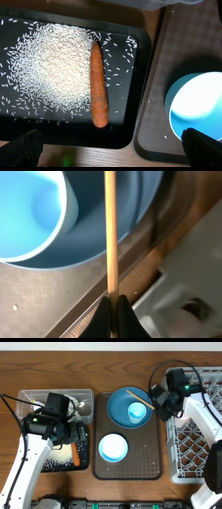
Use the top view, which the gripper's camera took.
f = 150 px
Query: How long is the orange carrot @ (98, 86) please? [m]
Result: I'd guess 0.133 m.
Query: From this photo, how wide is the orange carrot @ (98, 86)? [m]
Result: Around 0.022 m, I'd say.
Query: Would you say the pale blue bowl @ (207, 104) or the orange carrot @ (98, 86) is farther from the camera?
Result: The pale blue bowl, I'd say.
